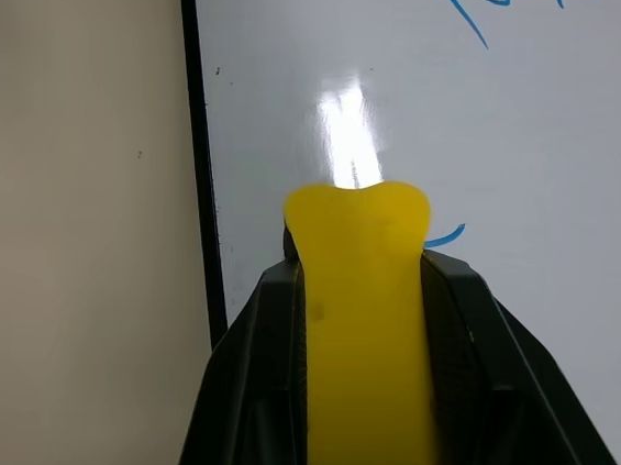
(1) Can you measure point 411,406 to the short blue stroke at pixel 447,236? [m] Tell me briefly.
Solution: Straight line: 0.062 metres.
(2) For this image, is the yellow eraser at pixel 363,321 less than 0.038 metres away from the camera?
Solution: no
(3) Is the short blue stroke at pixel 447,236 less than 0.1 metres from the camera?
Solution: no
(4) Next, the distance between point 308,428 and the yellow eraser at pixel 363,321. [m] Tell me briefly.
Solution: roughly 0.022 metres
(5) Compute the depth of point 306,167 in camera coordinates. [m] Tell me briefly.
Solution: Close to 0.130 metres.
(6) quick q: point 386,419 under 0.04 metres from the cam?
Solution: no
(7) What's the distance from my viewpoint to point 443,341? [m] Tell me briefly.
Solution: Looks like 0.075 metres.
